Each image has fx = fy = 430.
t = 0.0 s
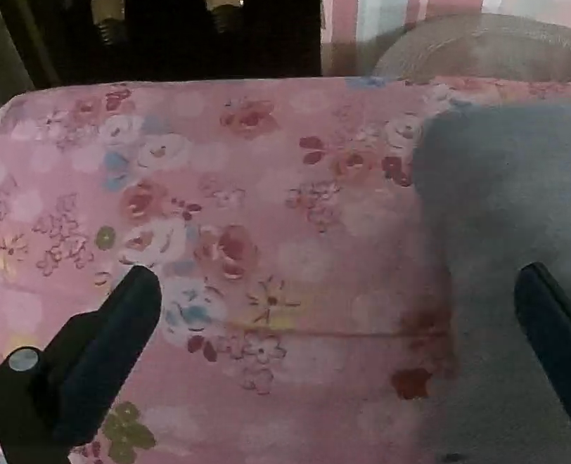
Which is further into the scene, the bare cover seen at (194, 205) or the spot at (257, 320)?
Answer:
bare cover seen at (194, 205)
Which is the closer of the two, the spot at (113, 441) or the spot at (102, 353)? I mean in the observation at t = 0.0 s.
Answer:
spot at (102, 353)
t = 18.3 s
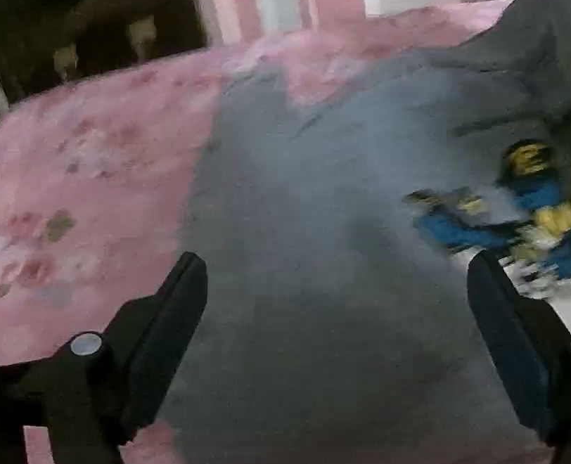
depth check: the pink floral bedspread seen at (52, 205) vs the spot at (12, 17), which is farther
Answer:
spot at (12, 17)
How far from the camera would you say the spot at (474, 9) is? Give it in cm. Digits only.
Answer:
41.1
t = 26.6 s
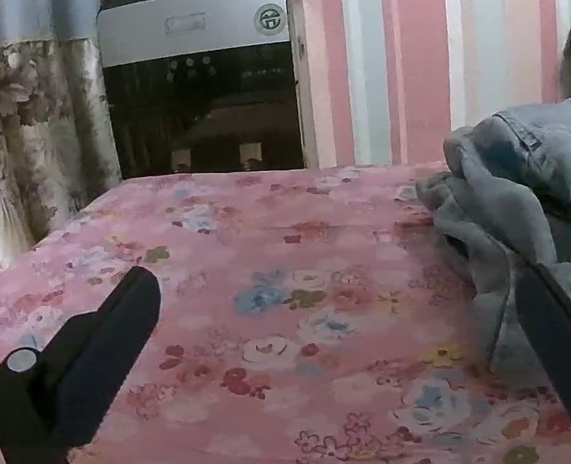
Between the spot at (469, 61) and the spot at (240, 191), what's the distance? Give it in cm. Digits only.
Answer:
68.6
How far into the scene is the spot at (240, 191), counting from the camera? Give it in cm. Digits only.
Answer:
53.8
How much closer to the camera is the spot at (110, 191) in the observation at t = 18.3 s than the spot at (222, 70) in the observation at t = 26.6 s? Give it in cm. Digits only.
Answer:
36.1
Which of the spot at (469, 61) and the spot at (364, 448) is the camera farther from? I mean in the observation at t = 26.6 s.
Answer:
spot at (469, 61)
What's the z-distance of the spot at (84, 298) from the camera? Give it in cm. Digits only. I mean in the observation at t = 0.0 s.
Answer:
21.5
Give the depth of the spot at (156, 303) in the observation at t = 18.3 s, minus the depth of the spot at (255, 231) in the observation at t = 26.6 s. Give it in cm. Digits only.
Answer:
-33.8
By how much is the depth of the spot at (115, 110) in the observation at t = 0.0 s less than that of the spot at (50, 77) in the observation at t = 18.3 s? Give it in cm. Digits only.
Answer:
31.3
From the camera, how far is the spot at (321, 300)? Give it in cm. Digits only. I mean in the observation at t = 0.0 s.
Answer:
20.8
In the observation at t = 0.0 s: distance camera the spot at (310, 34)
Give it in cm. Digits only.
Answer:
41.7
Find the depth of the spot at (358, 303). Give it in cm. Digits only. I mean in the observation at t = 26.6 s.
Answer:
30.5
